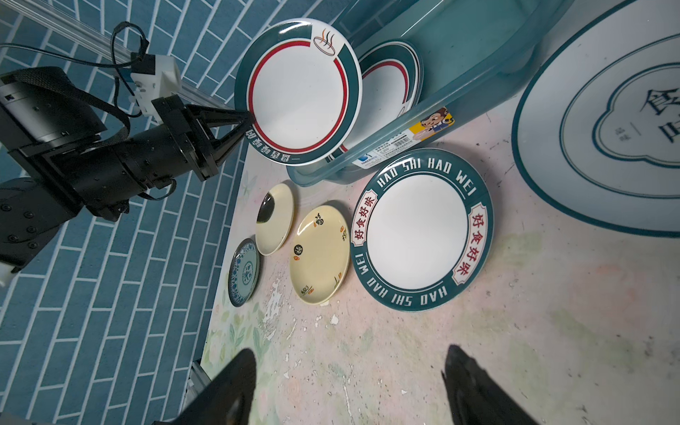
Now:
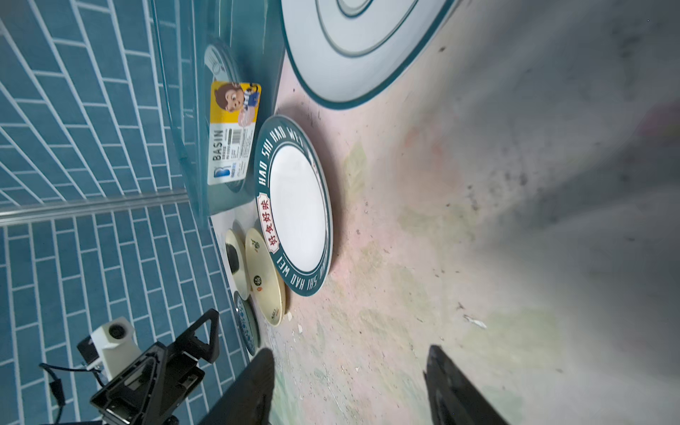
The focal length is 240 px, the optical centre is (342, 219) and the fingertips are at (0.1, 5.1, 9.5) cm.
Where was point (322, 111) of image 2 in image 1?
[507, 183]
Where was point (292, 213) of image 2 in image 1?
[402, 230]
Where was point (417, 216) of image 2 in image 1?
[575, 323]
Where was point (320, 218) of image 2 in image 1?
[448, 259]
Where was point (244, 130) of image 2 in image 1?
[410, 141]
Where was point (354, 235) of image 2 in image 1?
[481, 293]
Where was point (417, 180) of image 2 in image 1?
[593, 299]
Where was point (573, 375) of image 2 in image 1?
out of view
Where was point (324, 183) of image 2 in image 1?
[490, 241]
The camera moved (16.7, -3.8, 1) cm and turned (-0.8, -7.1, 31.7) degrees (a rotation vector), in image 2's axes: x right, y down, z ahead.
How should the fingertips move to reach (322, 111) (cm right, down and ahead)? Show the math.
In image 1: (507, 183)
Lens distortion: small
With the camera's turn undone = (507, 183) rotated by (0.8, 7.1, -31.7) degrees = (504, 79)
Shift in x = 504 − 322 = 182 px
Pixels from centre = 504 − 342 = 162 px
Depth = (focal length × move right − pixels from centre × move ahead) ÷ shift = (240 × 16.7 − 162 × 1) ÷ 182 = (4008 − 162) ÷ 182 = 3846 ÷ 182 = 21.1 cm
Right of the camera ≈ -1.8 cm
Down from the camera ≈ -8.9 cm
From the fingertips = (right, down, depth) − fingertips = (-1.8, -8.9, 21.1) − (0.1, 5.1, 9.5) = (-1.9, -14.0, 11.6) cm
If I closed now, would that point be between the fingertips? no
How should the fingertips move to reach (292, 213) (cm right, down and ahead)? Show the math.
In image 1: (402, 230)
Lens distortion: small
With the camera's turn undone = (402, 230) rotated by (0.8, 7.1, -31.7) degrees = (429, 184)
Shift in x = 429 − 292 = 137 px
Pixels from centre = 429 − 342 = 87 px
Depth = (focal length × move right − pixels from centre × move ahead) ÷ shift = (240 × 16.7 − 87 × 1) ÷ 137 = (4008 − 87) ÷ 137 = 3921 ÷ 137 = 28.6 cm
Right of the camera = (x − centre x) × depth ÷ focal length = (292 − 342) × 28.6 ÷ 240 = -6.0 cm
Down from the camera = (y − centre y) × depth ÷ focal length = (213 − 219) × 28.6 ÷ 240 = -0.7 cm
From the fingertips = (right, down, depth) − fingertips = (-6.0, -0.7, 28.6) − (0.1, 5.1, 9.5) = (-6.1, -5.8, 19.1) cm
If I closed now, would that point be between the fingertips? no
